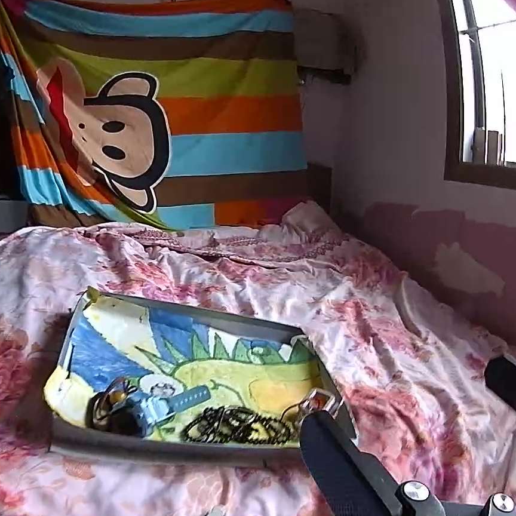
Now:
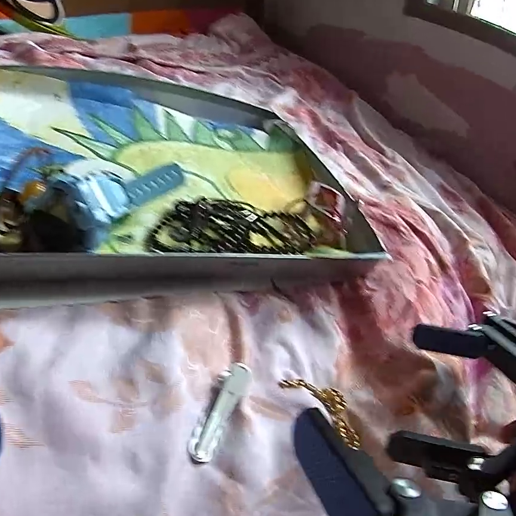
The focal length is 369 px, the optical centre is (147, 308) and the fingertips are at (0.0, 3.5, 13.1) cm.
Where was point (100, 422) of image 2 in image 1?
out of view
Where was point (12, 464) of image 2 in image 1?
out of view
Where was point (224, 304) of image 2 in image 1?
[222, 473]
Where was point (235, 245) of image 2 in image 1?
[238, 437]
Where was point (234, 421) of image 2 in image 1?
out of view
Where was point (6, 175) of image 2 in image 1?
[103, 380]
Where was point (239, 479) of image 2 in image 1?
out of view
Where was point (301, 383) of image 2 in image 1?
out of view
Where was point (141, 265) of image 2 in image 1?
[173, 448]
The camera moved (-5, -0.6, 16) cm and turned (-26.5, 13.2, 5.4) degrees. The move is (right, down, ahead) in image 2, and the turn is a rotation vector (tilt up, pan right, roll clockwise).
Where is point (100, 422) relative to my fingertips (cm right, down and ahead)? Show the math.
In image 1: out of view, so can't triangulate
Estimated depth ≈ 15.2 cm
Right of the camera ≈ -2.0 cm
Down from the camera ≈ 4.9 cm
From the fingertips = (right, down, depth) - fingertips = (-2.0, 4.9, 15.2) - (0.0, 3.5, 13.1) = (-2.0, 1.4, 2.1) cm
Between the fingers? no
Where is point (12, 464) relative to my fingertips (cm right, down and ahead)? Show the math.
In image 1: out of view, so can't triangulate
Estimated depth ≈ 13.1 cm
Right of the camera ≈ -5.4 cm
Down from the camera ≈ 6.2 cm
From the fingertips = (right, down, depth) - fingertips = (-5.4, 6.2, 13.1) - (0.0, 3.5, 13.1) = (-5.4, 2.7, 0.0) cm
Between the fingers? no
